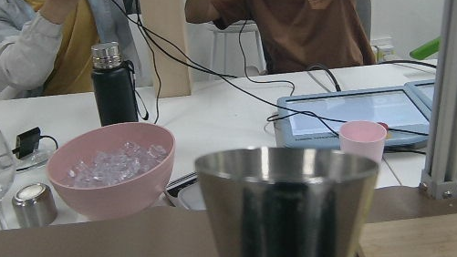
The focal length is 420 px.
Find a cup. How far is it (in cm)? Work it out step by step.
Pixel: (363, 138)
Endpoints: (340, 135), (384, 143)
Span in pixels = √((384 − 340)² + (143 − 135)²) = 45 px
Physical span ≈ 7.3 cm
Distance = focal length × physical span ÷ span in pixels = 420 × 7.3 ÷ 45 = 68.1 cm
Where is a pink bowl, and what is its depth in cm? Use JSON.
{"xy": [124, 199], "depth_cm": 59.5}
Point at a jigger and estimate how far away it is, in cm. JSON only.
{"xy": [288, 208], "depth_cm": 17.8}
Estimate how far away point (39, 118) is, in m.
1.04
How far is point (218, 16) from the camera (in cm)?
146.2
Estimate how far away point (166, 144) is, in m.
0.71
